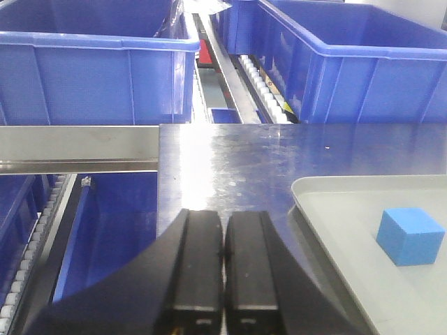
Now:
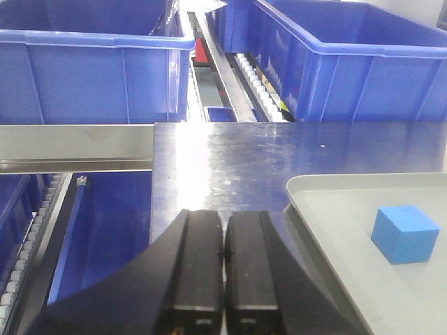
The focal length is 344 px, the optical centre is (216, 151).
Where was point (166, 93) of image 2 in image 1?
[171, 94]
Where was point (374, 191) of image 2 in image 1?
[379, 193]
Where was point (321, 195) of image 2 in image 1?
[326, 196]
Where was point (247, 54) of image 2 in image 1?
[251, 56]
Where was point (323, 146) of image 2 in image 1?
[327, 147]
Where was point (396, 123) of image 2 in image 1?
[400, 125]
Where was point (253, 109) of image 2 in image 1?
[257, 111]
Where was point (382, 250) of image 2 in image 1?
[387, 251]
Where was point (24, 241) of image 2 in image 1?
[29, 241]
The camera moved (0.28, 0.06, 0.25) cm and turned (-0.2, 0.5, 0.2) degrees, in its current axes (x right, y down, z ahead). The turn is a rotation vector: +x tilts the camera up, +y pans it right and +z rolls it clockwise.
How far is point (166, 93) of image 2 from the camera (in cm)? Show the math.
Match in image 1: (171, 94)
Lens distortion: small
With the camera's turn undone = (171, 94) rotated by (0.2, -0.5, -0.2) degrees = (168, 93)
Shift in x = 168 - 166 = 2 px, too small to triangulate
Depth ≈ 57.5 cm
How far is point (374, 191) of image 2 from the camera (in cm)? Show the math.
Match in image 1: (379, 193)
Lens distortion: small
With the camera's turn undone = (379, 193) rotated by (0.2, -0.5, -0.2) degrees = (375, 191)
Shift in x = 375 - 374 = 1 px, too small to triangulate
Depth ≈ 40.9 cm
